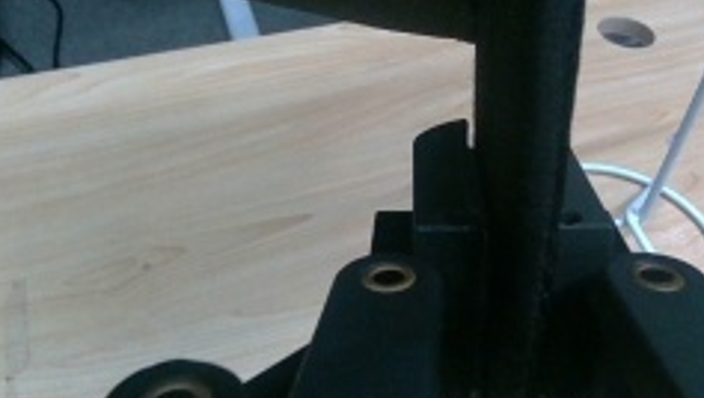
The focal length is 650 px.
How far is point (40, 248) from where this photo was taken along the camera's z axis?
37.6 centimetres

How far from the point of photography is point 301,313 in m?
0.344

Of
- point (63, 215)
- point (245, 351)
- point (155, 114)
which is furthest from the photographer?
point (155, 114)

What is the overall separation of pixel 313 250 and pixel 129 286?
0.097m

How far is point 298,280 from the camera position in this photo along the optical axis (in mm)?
358

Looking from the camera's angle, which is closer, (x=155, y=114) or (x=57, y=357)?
(x=57, y=357)

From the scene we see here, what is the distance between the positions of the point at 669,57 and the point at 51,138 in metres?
0.471

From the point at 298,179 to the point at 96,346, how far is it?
0.477ft

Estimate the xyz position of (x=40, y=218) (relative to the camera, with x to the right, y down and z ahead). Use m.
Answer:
(-0.176, 0.010, 0.390)

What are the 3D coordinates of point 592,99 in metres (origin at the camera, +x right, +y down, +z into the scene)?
(0.183, -0.075, 0.469)

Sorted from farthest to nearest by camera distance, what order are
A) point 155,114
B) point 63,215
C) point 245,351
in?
point 155,114, point 63,215, point 245,351

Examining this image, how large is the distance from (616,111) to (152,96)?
0.336m

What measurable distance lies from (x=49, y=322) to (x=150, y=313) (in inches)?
1.89

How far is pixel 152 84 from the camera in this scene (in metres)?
0.478

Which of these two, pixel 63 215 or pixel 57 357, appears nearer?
pixel 57 357

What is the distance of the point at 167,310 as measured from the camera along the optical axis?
347mm

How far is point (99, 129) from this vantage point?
44.4 cm

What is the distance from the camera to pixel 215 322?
34.1 centimetres

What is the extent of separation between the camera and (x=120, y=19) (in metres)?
1.654

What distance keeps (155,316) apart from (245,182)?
0.100 meters

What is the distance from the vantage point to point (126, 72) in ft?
1.600

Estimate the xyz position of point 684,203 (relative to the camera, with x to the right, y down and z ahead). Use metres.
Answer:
(0.209, 0.003, 0.385)

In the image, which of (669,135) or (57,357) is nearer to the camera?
(57,357)
